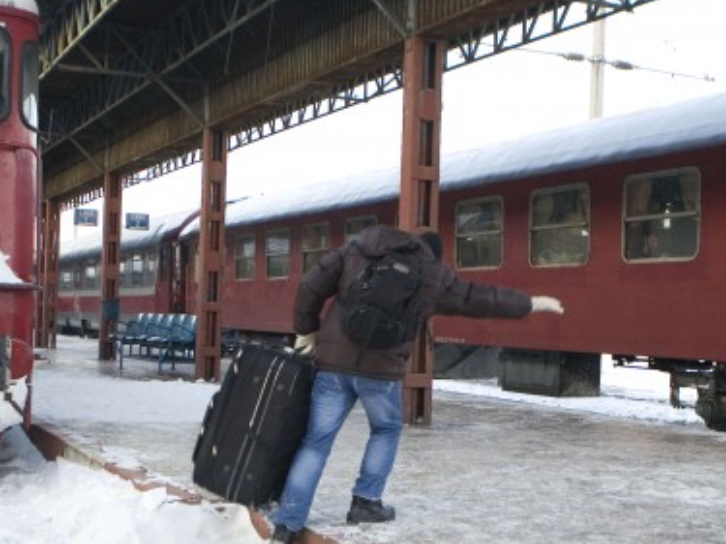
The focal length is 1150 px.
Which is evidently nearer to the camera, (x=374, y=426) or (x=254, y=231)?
(x=374, y=426)

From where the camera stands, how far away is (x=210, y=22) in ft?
47.2

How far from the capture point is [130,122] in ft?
66.6

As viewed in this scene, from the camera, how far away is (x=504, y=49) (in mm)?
13462

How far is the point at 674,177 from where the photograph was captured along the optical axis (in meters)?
11.5

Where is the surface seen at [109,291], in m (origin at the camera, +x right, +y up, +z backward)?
(-4.67, -0.36, -20.93)

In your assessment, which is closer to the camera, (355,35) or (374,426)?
(374,426)

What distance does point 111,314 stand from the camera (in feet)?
69.1

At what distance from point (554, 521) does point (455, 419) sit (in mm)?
5792

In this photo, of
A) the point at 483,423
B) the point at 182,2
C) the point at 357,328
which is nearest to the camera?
the point at 357,328

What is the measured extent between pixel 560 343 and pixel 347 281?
27.5ft

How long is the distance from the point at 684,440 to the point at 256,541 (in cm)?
525

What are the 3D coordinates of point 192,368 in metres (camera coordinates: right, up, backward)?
(-3.16, -1.80, -21.03)

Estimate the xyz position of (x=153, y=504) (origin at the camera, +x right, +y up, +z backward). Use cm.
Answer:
(-103, -115, -555)

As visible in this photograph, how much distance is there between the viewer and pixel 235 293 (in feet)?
68.7

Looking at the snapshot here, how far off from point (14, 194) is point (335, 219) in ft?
35.3

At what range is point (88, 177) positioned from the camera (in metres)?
24.4

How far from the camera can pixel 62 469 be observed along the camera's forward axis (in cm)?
740

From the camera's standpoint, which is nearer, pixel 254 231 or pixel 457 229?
pixel 457 229

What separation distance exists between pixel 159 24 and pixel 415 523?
1189 cm

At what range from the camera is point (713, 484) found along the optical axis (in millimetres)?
6702

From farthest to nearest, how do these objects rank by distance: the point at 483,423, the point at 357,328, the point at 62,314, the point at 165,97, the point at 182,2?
the point at 62,314 > the point at 165,97 > the point at 182,2 > the point at 483,423 > the point at 357,328

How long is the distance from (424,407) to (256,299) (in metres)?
10.1
